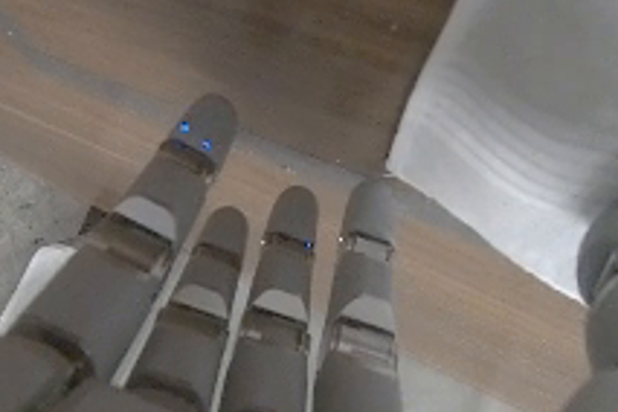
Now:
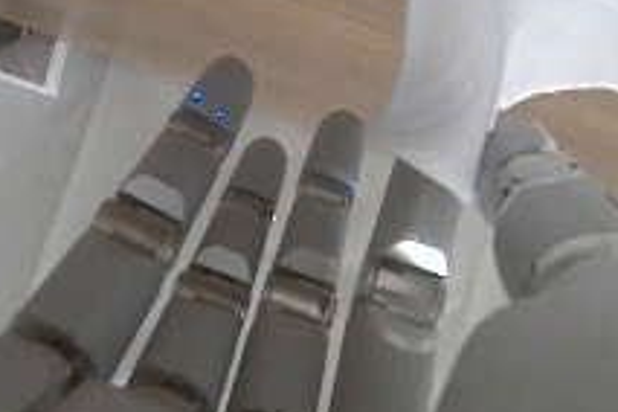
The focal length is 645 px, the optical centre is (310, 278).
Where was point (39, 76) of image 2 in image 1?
hidden
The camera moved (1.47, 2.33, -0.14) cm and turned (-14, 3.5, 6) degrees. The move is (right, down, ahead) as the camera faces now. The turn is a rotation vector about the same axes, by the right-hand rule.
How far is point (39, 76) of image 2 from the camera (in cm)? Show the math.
Match in image 1: hidden, so can't triangulate
Estimated depth ≈ 49.9 cm
